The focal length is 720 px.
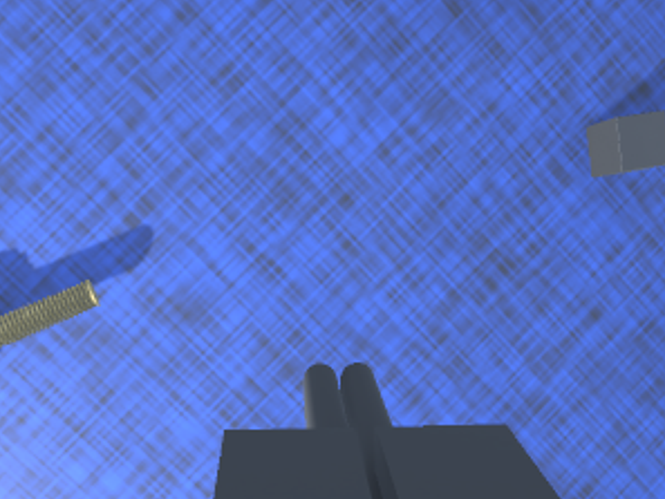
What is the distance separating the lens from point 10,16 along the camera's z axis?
0.381 metres

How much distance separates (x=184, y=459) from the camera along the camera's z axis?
1.290ft

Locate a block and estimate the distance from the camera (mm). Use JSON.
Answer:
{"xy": [628, 144], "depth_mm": 423}

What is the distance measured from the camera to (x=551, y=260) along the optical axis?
17.50 inches

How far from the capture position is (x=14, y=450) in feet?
1.225

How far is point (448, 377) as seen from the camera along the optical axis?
0.429 meters

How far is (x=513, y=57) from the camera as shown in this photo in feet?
1.450

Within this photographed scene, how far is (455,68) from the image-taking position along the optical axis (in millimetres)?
434

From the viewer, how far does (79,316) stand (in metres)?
0.383
